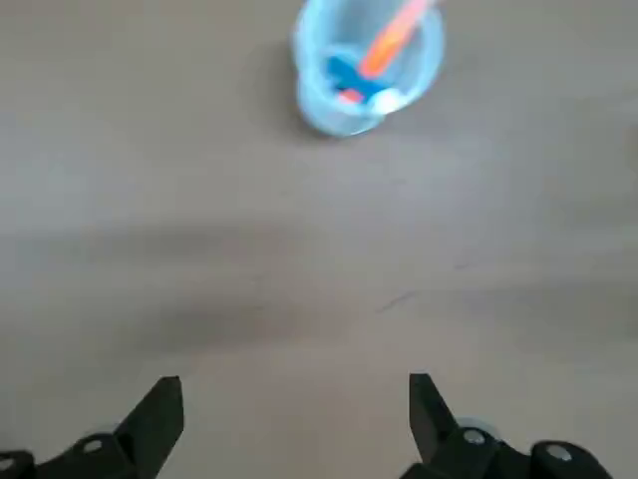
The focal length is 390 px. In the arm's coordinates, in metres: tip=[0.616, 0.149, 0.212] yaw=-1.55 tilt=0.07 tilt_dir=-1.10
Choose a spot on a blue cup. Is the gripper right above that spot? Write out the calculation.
Blue cup: at (333, 27)
Where the gripper would land: (297, 281)
Gap right in the image ≈ 0.029 m
Gap up in the image ≈ 0.198 m
Image right, in the arm's axes = (cos(yaw), sin(yaw)) = (cos(-1.55), sin(-1.55)) = (0.021, -1.000)
Image up, in the arm's axes = (-sin(yaw), cos(yaw)) = (1.000, 0.021)
Move = gap right × image right + gap up × image up = 0.029 × (0.021, -1.000) + 0.198 × (1.000, 0.021) = (0.199, -0.025) m
New position = tip + move = (0.616, 0.149) + (0.199, -0.025) = (0.815, 0.124) m
Distance to move = √(0.199² + (-0.025)²) = 0.201 m
Lined up (within 0.02 m)? 0.201 ≥ 0.02, so no
